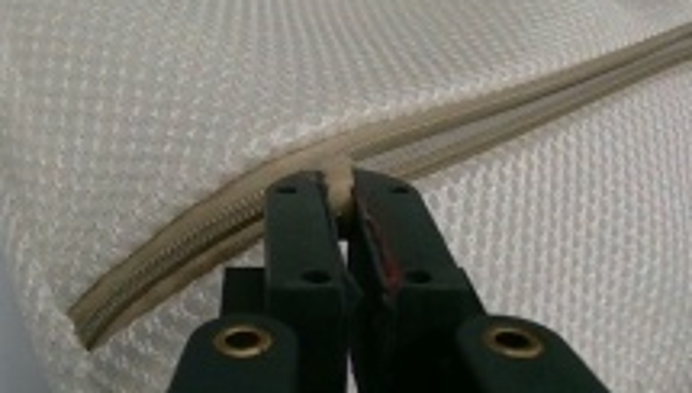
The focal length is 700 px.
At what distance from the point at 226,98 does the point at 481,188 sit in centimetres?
6.5

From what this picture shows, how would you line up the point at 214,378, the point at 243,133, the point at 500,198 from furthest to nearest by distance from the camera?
the point at 500,198 > the point at 243,133 > the point at 214,378

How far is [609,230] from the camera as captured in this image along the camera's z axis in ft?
0.625

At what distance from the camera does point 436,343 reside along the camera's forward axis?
0.080 meters

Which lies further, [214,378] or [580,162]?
[580,162]

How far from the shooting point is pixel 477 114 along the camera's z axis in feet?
0.597

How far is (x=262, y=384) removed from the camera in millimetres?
65

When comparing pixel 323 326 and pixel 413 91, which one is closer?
pixel 323 326

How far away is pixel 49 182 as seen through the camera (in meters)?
0.131

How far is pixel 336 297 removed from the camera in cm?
8.0

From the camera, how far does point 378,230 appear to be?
94 millimetres

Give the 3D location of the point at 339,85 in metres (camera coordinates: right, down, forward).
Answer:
(-0.002, -0.027, 0.168)

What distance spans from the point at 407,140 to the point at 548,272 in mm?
48

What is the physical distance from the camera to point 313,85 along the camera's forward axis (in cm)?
16.6

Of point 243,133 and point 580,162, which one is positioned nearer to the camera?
point 243,133

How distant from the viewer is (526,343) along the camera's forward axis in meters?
0.074

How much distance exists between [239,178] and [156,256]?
23 millimetres

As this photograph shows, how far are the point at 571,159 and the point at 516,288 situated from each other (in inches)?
1.65

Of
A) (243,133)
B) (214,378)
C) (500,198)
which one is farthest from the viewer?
(500,198)

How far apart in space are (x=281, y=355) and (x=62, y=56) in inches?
4.48

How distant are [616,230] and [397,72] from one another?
0.234ft

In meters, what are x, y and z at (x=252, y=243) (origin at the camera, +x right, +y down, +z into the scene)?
(-0.017, 0.008, 0.125)

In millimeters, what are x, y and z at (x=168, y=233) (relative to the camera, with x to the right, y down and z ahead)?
(-31, 6, 119)
